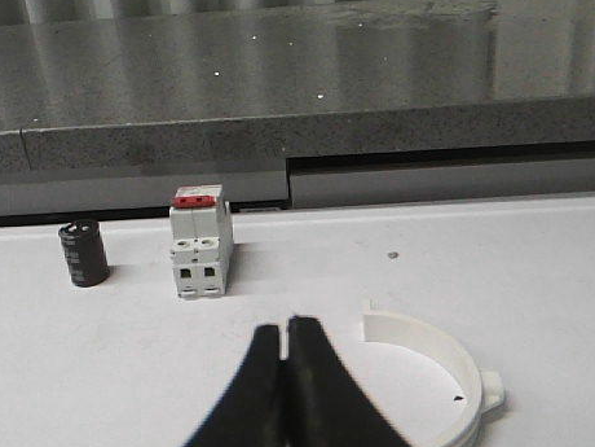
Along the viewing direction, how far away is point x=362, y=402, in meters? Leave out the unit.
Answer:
0.086
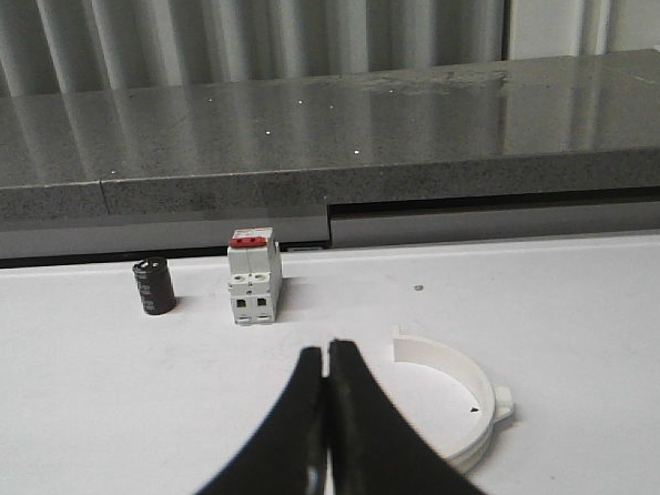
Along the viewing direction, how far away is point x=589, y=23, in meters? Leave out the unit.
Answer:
1.015
